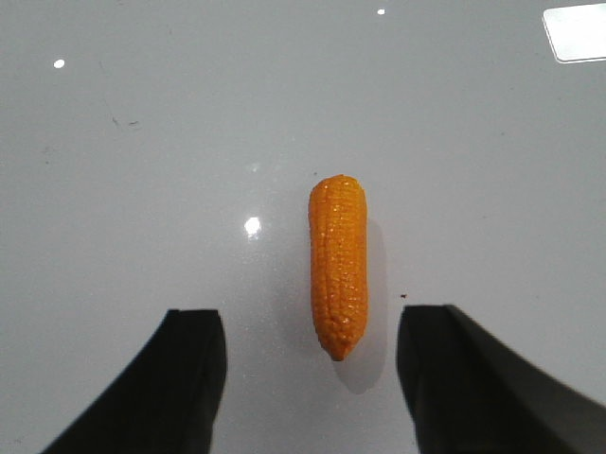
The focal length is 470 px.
[request] Tell me if the corn is wider than 0.72 inches.
[reply] Yes
[request] Compute the depth of the corn in camera coordinates.
[reply] Approximately 13.4 inches
[request] So how long's the corn?
[reply] Approximately 5.3 inches
